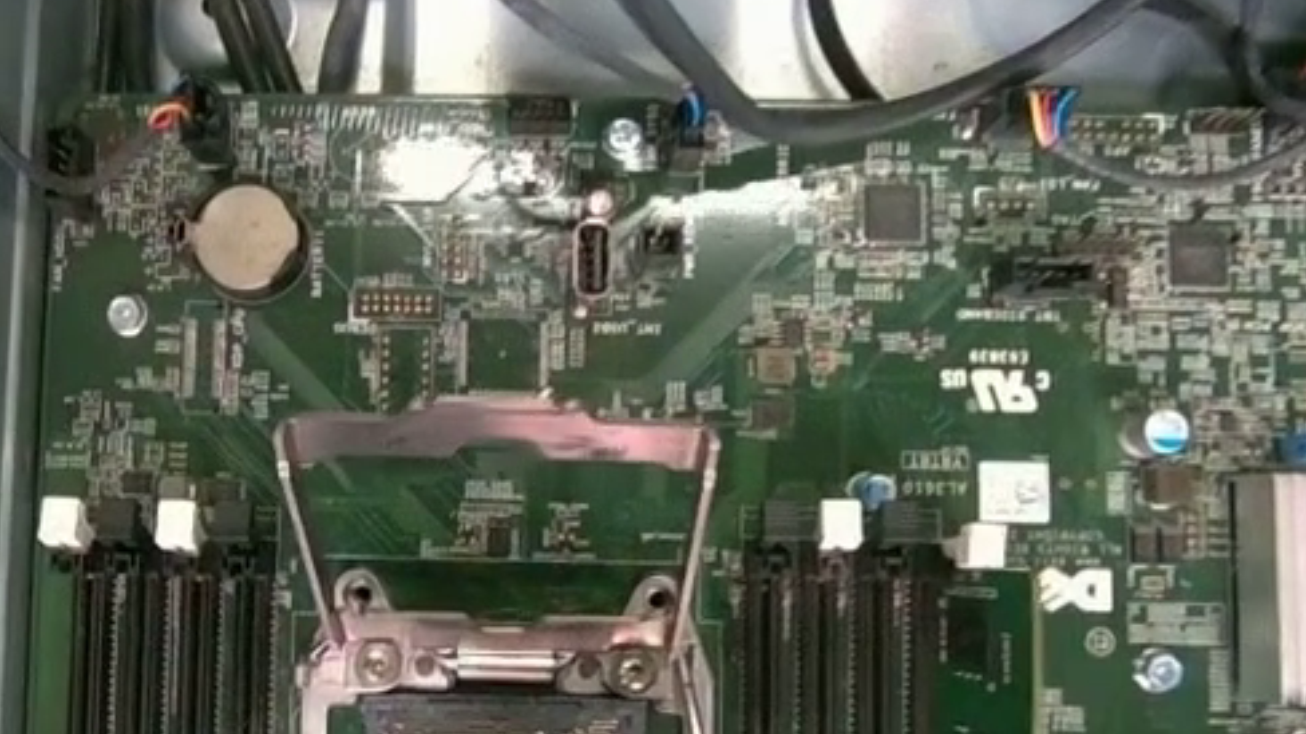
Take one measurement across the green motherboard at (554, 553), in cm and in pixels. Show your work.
Actual size ≈ 21.7 cm
Endpoints: (49, 553), (1235, 553)
Size in pixels = 1235 - 49 = 1186 px
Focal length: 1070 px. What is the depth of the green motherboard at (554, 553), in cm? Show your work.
Distance = focal length · actual size / size in pixels = 1070 · 21.7 / 1186 = 19.6 cm
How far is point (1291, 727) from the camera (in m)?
0.194
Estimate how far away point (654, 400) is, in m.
0.200
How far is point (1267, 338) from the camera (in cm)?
19.9
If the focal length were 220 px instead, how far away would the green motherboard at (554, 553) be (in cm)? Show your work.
Distance = focal length · actual size / size in pixels = 220 · 21.7 / 1186 = 4.0 cm
